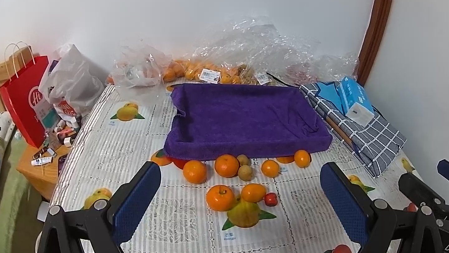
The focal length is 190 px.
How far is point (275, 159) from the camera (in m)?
0.371
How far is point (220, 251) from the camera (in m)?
0.213
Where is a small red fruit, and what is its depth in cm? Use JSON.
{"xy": [270, 199], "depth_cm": 27.9}
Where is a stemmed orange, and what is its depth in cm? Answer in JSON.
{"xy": [220, 198], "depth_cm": 25.5}
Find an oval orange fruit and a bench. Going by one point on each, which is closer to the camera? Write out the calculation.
Oval orange fruit: at (253, 192), depth ≈ 28.1 cm
Bench: at (182, 229), depth ≈ 23.0 cm
Comparison: 23.0 < 28.1
Closer to the camera: bench
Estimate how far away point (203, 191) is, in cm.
29.3
